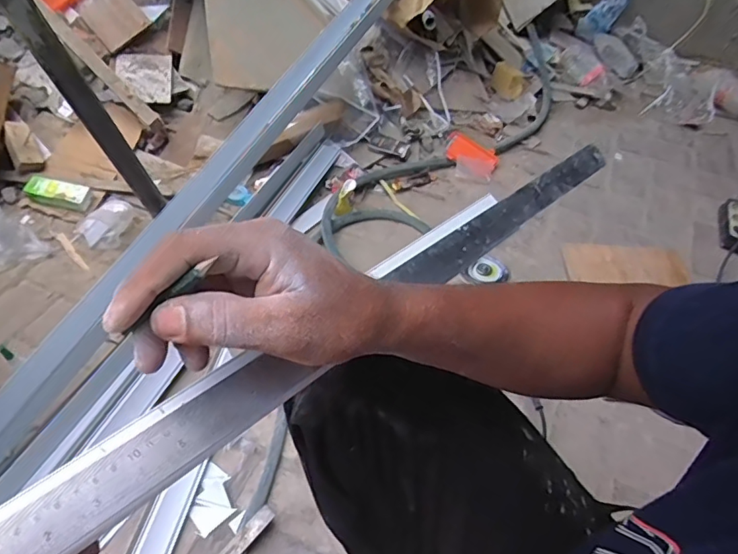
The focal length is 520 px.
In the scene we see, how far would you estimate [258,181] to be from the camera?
1278 millimetres

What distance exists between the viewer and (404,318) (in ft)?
1.003

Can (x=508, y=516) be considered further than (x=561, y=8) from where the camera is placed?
No

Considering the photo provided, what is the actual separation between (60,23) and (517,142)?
3.949ft

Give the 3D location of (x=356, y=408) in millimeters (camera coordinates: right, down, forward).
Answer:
(-10, 104, 410)

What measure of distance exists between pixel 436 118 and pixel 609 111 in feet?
2.143

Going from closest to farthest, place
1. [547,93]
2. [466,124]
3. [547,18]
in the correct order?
[466,124] → [547,93] → [547,18]

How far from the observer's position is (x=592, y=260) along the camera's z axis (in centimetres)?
113.9

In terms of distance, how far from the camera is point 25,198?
1.187 m

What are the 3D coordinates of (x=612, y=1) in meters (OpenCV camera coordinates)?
(0.919, -1.041, 2.003)

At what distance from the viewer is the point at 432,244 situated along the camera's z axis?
1.398 ft

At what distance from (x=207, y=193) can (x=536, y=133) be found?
99.4cm

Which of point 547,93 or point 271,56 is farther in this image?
point 547,93

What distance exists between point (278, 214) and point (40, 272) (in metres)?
0.542

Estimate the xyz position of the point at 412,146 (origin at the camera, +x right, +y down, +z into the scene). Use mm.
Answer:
(115, -349, 1402)

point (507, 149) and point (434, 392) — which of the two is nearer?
point (434, 392)

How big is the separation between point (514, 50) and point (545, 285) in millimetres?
1590

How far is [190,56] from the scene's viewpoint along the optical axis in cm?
143.2

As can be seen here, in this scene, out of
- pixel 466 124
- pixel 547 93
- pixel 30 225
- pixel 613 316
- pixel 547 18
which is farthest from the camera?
pixel 547 18

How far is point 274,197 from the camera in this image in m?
1.291

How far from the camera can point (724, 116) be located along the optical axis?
5.626 ft

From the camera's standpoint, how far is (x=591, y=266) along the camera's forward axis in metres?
1.132

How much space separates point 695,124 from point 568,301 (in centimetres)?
165.4
